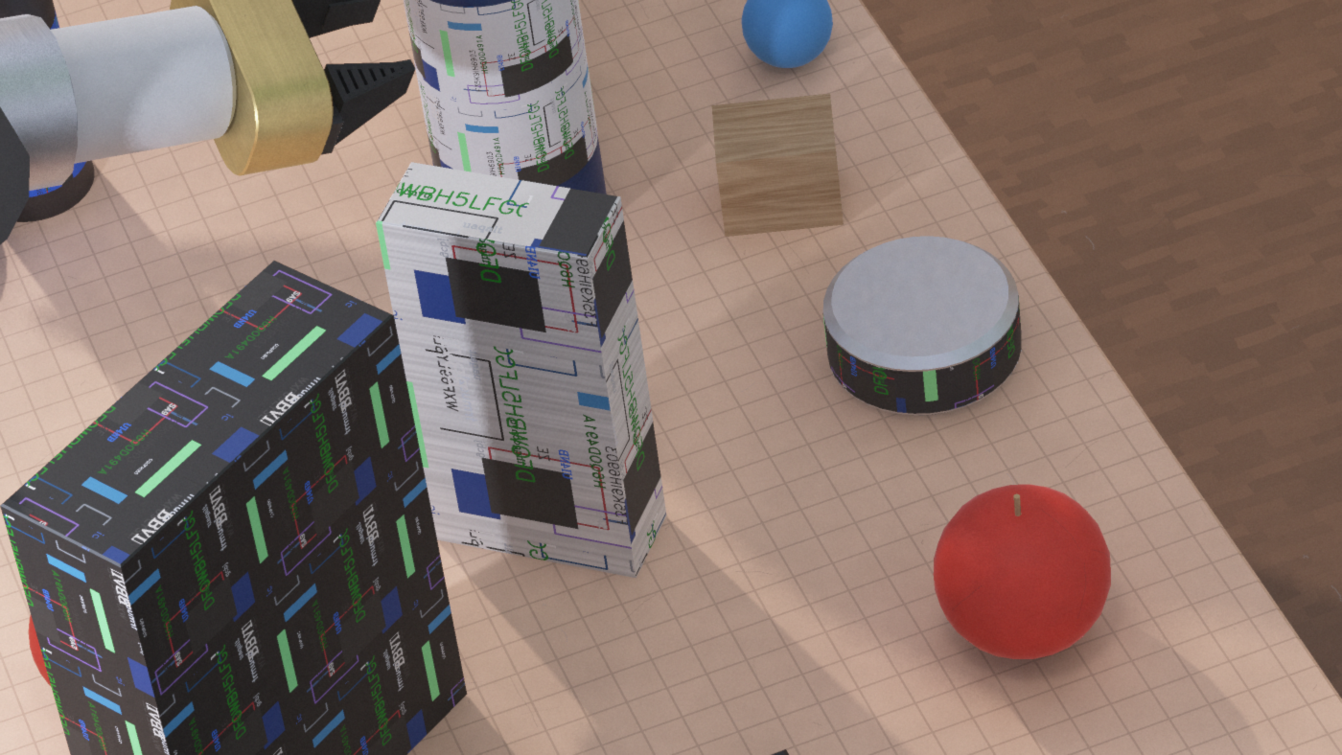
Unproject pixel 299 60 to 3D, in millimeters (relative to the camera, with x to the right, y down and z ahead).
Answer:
(-153, -131, 1943)

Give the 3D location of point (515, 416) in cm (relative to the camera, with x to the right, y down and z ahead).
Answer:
(-6.4, 1.6, 193.7)

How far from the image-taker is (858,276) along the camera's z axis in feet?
6.74

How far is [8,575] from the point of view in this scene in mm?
2022

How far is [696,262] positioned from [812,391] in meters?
0.10

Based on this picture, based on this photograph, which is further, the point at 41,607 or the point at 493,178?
the point at 493,178

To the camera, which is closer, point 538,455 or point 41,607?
point 41,607

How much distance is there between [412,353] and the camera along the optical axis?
1932mm

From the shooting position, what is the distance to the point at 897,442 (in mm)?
2026

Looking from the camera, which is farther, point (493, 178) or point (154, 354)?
point (154, 354)

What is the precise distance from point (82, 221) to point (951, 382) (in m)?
0.43

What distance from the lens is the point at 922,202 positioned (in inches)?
84.12

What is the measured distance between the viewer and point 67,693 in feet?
5.92

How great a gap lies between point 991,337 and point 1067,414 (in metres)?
0.05

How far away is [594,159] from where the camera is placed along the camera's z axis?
2127mm

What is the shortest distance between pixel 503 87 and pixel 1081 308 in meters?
1.04

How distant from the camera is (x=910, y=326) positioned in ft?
6.65

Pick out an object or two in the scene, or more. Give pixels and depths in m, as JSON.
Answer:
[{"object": "box", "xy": [524, 367], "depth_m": 1.914}]
